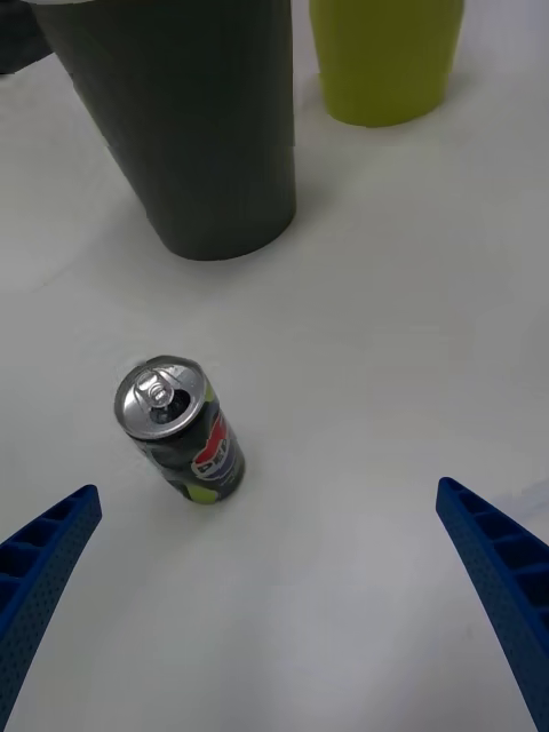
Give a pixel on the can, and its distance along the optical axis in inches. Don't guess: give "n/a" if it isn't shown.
(184, 429), 9.1in
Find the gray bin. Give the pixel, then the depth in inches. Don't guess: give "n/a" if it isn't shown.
(184, 127), 13.3in
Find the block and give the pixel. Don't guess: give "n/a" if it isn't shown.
n/a
